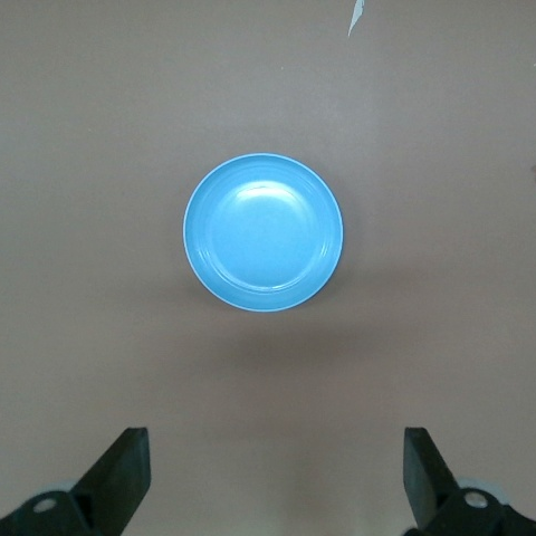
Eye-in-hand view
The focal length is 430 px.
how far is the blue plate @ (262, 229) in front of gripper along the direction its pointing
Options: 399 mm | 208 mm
399 mm
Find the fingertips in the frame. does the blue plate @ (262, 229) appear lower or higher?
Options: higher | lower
higher
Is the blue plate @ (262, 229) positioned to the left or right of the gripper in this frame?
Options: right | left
left
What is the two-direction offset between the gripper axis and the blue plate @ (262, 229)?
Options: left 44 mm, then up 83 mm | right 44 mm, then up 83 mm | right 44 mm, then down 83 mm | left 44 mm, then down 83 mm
left 44 mm, then up 83 mm
